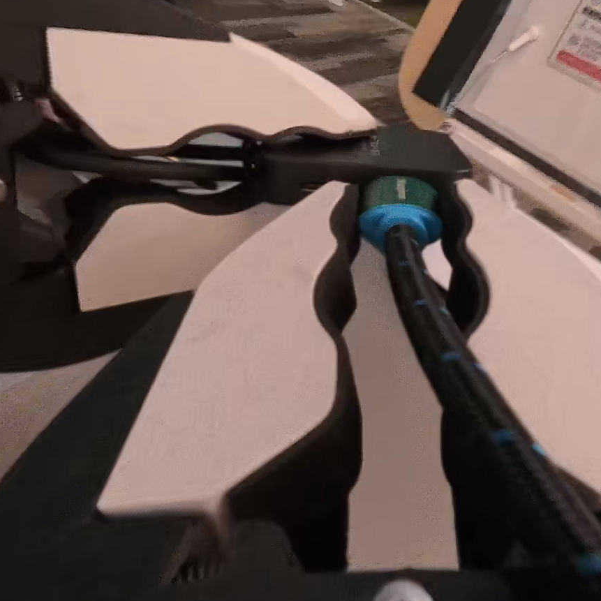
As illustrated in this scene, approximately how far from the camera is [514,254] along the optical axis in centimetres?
9.6

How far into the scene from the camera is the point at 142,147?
14.1cm

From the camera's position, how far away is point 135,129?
5.44 inches

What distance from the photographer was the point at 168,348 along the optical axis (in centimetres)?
9.1

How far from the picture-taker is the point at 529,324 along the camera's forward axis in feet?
0.273

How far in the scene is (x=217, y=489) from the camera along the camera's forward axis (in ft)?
0.233

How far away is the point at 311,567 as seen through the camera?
0.319m

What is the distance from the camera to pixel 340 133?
0.525 feet

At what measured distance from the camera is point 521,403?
0.073 meters
